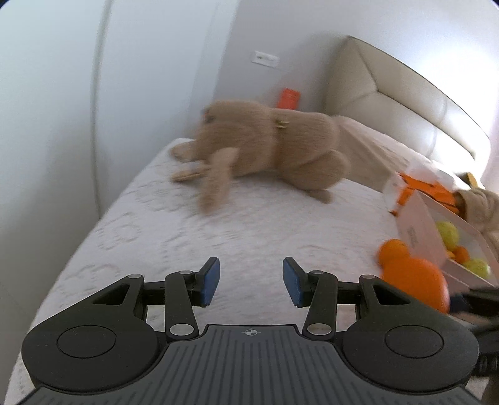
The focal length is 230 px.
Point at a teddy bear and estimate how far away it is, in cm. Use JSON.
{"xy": [241, 138], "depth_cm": 26.6}
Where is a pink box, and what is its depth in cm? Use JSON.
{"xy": [416, 218], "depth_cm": 28.8}
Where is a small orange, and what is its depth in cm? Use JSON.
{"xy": [392, 249], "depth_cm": 22.7}
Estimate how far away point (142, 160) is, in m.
0.747
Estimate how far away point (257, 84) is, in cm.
147.1
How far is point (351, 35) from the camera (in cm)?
117.4
